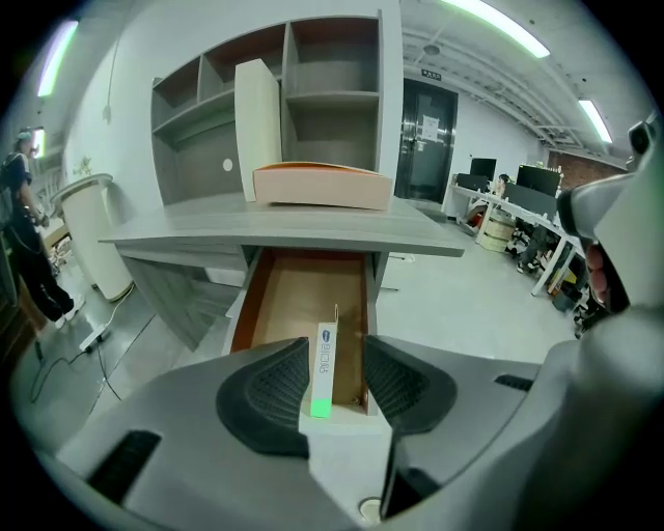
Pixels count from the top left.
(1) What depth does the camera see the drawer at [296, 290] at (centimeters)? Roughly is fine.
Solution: 27
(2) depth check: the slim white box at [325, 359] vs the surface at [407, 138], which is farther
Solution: surface at [407, 138]
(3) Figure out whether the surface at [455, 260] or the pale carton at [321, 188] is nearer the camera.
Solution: pale carton at [321, 188]
